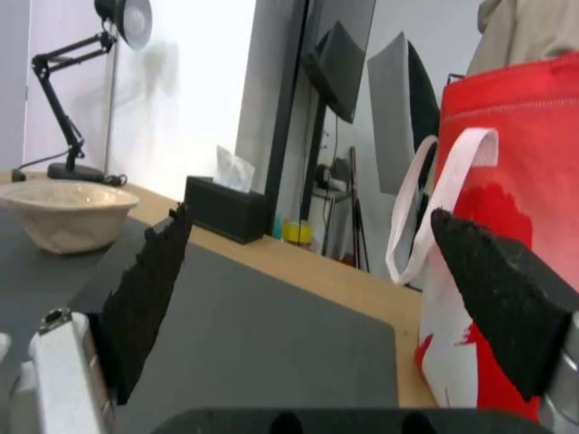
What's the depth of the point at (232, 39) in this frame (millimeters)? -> 908 millimeters
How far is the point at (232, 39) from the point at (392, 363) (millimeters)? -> 819 millimeters
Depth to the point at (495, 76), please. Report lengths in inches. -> 8.7 inches
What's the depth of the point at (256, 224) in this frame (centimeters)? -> 80.7 centimeters
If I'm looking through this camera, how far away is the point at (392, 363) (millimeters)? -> 448 millimeters
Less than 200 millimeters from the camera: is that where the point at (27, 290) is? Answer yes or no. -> no
